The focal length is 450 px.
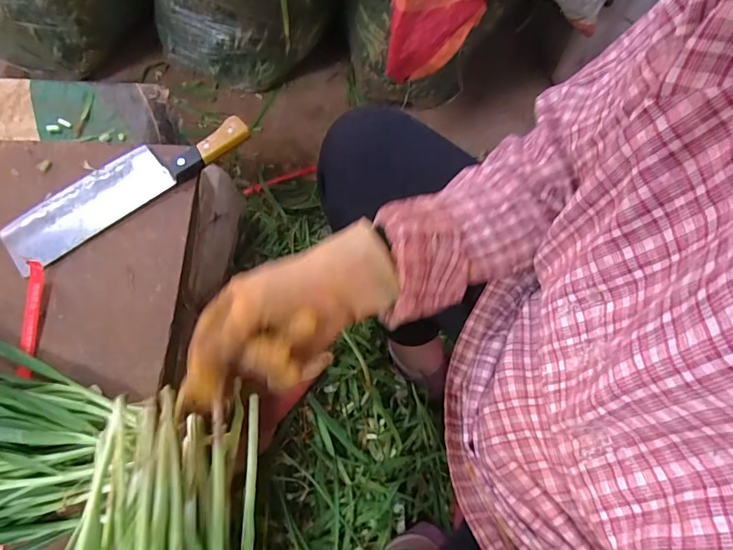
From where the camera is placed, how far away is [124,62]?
1000 millimetres

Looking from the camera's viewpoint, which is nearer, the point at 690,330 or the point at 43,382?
the point at 690,330

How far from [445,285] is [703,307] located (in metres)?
0.195

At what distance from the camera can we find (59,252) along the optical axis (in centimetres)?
45.5

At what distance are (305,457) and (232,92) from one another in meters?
0.768

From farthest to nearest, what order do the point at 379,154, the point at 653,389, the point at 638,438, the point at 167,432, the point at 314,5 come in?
the point at 314,5 → the point at 379,154 → the point at 167,432 → the point at 638,438 → the point at 653,389

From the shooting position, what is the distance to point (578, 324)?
0.965 feet

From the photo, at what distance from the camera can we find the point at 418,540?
24.39 inches

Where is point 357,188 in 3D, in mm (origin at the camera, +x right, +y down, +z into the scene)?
(-10, -99, 521)

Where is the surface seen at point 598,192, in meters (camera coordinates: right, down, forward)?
(0.141, -0.050, 0.278)

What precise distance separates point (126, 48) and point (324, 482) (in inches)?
38.13

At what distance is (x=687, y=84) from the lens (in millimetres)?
218

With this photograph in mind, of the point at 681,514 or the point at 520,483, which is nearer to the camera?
the point at 681,514

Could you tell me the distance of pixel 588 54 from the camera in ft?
3.034

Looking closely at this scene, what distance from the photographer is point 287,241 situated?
2.683ft

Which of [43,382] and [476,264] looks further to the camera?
[43,382]

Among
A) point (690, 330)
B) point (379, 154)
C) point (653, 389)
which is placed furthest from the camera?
point (379, 154)

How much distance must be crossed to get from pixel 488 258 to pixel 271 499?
451 millimetres

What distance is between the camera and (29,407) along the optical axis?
14.39 inches

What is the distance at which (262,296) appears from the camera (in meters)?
0.323

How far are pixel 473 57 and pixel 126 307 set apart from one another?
0.766 meters

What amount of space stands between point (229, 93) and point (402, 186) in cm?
63.3

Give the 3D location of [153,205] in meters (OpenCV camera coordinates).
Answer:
(-0.225, -0.073, 0.475)
